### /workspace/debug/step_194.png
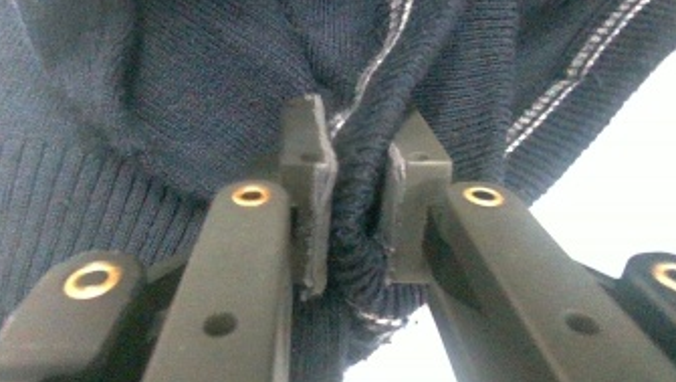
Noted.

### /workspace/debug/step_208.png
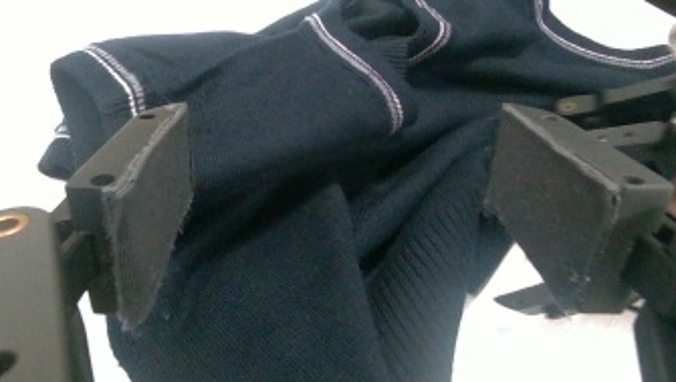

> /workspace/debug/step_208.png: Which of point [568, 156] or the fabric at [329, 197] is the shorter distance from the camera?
point [568, 156]
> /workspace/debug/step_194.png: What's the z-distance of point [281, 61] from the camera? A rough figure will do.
around 11 centimetres
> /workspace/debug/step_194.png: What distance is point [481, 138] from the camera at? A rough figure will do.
around 11 centimetres
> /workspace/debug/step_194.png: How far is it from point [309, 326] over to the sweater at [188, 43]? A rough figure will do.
around 7 centimetres
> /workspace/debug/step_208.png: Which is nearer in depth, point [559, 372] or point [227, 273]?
point [227, 273]
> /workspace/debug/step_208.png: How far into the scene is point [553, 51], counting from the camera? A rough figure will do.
around 32 centimetres
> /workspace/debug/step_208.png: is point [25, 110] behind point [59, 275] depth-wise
yes
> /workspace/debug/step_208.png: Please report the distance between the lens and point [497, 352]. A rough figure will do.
around 22 centimetres
